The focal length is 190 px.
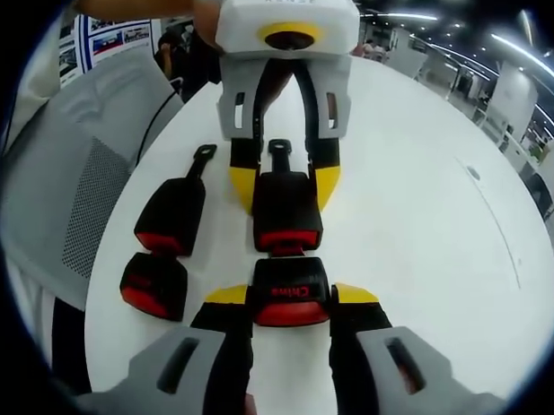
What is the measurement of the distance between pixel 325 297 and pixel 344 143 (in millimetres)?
212

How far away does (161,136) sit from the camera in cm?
27.0

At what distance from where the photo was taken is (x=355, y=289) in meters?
0.097

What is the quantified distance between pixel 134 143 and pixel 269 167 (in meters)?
0.285

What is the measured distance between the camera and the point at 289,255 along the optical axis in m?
0.138

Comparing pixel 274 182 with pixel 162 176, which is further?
pixel 162 176

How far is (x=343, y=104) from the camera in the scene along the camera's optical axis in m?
0.117

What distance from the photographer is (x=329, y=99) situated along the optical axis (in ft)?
0.377

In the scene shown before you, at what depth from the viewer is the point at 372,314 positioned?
0.071 meters

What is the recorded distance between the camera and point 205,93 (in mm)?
381

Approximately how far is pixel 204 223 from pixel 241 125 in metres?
0.099

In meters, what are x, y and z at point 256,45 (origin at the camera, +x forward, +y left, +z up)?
(0.079, 0.013, 0.093)

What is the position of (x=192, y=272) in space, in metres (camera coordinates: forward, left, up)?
(0.142, 0.071, -0.054)

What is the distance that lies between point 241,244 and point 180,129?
0.246m

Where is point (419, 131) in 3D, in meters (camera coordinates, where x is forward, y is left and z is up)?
(0.293, -0.298, 0.161)

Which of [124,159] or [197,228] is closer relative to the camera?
[197,228]

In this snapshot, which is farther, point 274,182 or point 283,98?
point 283,98

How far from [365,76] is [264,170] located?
2.059 feet

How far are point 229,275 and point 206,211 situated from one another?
7.1 cm

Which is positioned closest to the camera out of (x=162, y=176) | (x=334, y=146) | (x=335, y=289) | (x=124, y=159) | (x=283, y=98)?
(x=335, y=289)

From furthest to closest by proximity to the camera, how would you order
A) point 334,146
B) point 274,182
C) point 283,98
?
point 283,98, point 274,182, point 334,146

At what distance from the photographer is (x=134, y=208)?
0.590 feet

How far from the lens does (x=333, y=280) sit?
141 mm
